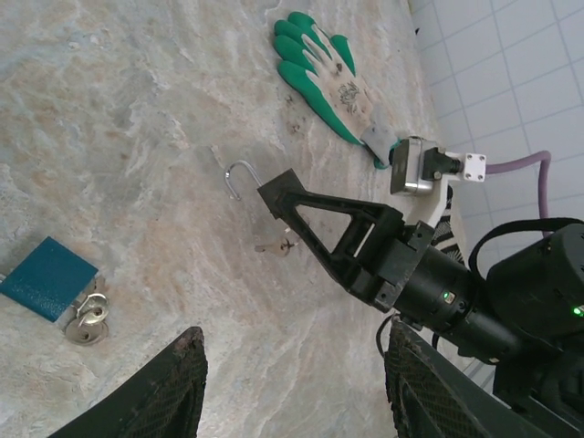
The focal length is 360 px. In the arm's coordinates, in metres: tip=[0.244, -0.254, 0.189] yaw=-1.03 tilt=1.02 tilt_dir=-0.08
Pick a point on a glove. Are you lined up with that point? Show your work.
Glove: at (317, 66)
Going straight down, the gripper lands at: (97, 333)
Gap right in the picture ≈ 0.179 m
Gap up in the picture ≈ 0.280 m
Picture right, in the arm's axes = (cos(yaw), sin(yaw)) = (cos(-1.03), sin(-1.03)) = (0.515, -0.857)
Picture up, in the arm's axes = (-sin(yaw), cos(yaw)) = (0.857, 0.515)
Move = gap right × picture right + gap up × picture up = 0.179 × (0.515, -0.857) + 0.280 × (0.857, 0.515) = (0.332, -0.009) m
New position = tip + move = (0.244, -0.254) + (0.332, -0.009) = (0.576, -0.263) m
Length of the move = √(0.332² + (-0.009)²) = 0.332 m
Lined up (within 0.02 m)? 0.332 ≥ 0.02, so no
